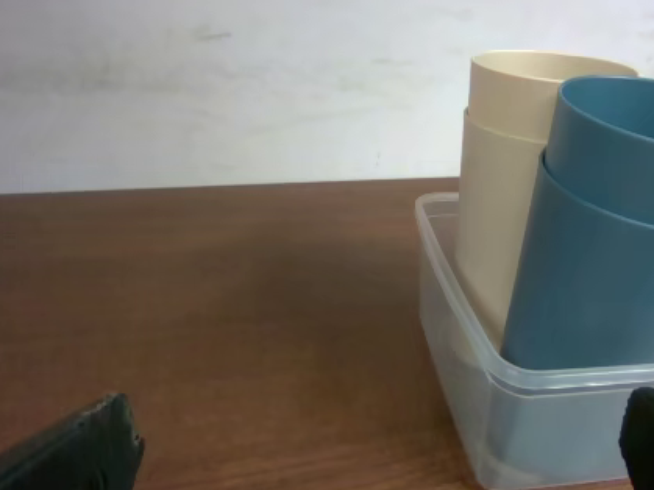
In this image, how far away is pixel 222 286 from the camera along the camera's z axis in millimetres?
444

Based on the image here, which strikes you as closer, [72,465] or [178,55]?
[72,465]

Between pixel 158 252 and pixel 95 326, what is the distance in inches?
4.31

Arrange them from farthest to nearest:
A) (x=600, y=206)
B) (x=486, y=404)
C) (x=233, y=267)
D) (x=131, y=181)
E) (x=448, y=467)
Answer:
(x=131, y=181) > (x=233, y=267) > (x=448, y=467) > (x=486, y=404) > (x=600, y=206)

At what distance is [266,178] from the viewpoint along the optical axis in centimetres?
63.0

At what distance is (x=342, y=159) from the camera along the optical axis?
62.7 cm

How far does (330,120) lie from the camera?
0.600 m

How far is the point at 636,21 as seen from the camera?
1.871ft

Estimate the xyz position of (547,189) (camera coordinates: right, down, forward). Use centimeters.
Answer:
(9.1, -2.3, 20.0)

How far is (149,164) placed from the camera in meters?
0.608

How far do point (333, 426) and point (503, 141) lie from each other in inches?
7.72

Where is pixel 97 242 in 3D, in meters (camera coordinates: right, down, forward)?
(-0.216, -0.002, 0.510)

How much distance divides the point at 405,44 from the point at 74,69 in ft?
1.148

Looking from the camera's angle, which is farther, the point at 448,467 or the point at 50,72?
the point at 50,72

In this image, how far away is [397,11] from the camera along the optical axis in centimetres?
54.5

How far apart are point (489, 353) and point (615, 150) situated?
4.31 inches

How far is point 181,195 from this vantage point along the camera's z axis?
0.601m

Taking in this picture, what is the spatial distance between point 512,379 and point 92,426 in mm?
177

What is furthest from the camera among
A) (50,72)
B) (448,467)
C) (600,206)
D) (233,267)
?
(50,72)

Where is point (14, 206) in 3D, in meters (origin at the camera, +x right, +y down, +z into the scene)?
(-0.329, -0.041, 0.577)

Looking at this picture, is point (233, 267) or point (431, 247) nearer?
point (431, 247)

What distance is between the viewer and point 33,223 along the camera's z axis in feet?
1.790

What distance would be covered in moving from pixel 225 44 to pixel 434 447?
45.1cm
